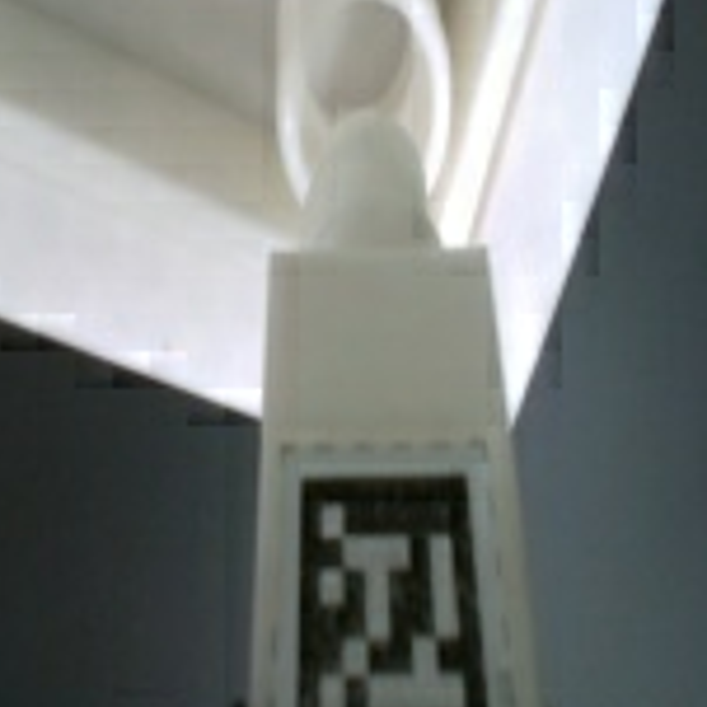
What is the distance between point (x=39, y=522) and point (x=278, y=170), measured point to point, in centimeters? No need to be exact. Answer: My estimate is 9 centimeters.
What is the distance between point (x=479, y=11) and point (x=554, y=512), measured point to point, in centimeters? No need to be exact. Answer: My estimate is 10 centimeters.
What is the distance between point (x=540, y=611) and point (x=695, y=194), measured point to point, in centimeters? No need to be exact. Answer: My estimate is 8 centimeters.
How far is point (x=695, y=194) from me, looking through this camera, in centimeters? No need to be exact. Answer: It's roughly 18 centimeters from the lens.
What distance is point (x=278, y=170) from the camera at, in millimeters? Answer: Estimated at 155 millimeters.
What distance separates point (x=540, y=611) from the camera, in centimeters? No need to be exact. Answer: Depth: 23 centimeters.
